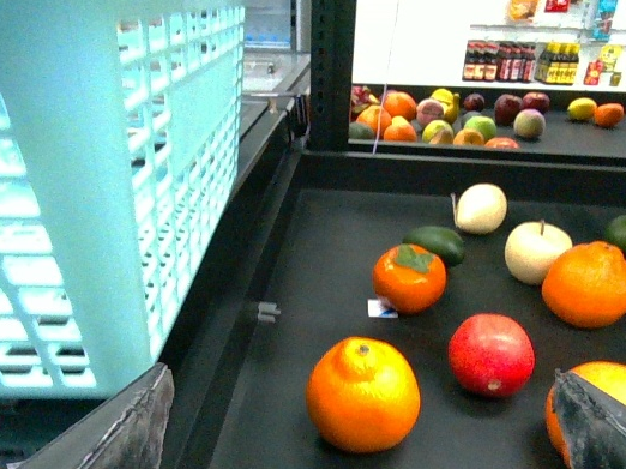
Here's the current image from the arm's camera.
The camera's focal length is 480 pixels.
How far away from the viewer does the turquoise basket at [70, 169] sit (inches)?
Close to 6.8 inches.
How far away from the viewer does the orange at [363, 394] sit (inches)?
Close to 15.5 inches.
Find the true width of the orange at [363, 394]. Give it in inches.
Around 3.9 inches across.
